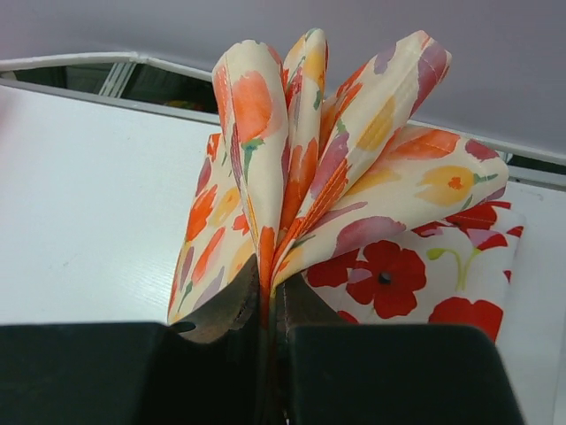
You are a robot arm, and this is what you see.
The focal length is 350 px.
(1) Depth of the table at pixel (541, 266) from the viewer (m)? Use a full sentence.
Solution: The estimated depth of the table at pixel (541, 266) from the camera is 0.275 m.
(2) Work out how far the spot at pixel (453, 94) is from the camera's viewpoint. Give it in m. Use a full sentence.
Solution: From the viewpoint of this photo, the spot at pixel (453, 94) is 0.297 m away.
(3) depth from camera for the spot at pixel (14, 133)
Give it in m. Use a full sentence.
Solution: The range from the camera to the spot at pixel (14, 133) is 0.454 m.
